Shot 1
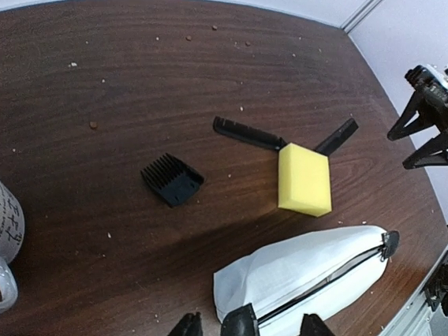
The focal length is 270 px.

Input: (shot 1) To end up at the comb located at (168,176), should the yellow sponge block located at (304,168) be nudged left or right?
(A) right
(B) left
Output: B
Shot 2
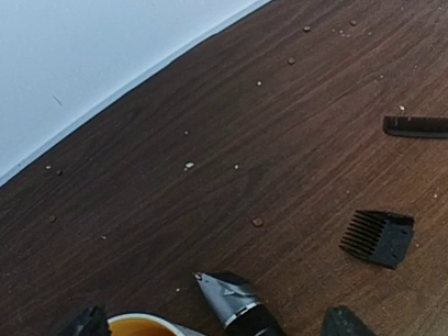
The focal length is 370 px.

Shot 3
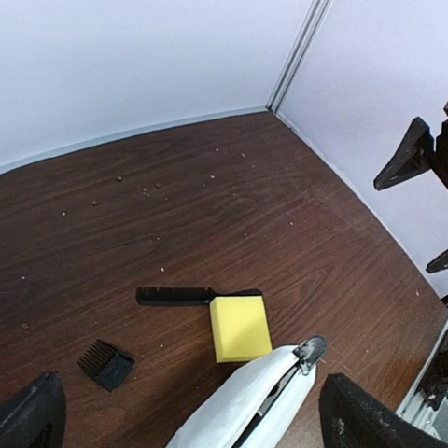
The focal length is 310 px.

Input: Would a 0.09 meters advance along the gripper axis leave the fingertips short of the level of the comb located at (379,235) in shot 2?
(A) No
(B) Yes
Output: B
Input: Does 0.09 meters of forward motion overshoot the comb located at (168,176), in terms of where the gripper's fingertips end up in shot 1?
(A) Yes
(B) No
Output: B
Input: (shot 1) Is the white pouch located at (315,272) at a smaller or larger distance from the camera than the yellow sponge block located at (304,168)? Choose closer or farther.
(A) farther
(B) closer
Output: B
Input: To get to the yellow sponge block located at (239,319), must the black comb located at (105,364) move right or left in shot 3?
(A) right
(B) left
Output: A
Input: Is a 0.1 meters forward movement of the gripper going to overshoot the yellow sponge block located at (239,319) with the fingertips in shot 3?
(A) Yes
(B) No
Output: B
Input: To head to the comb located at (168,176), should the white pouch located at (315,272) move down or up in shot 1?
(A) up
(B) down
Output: A
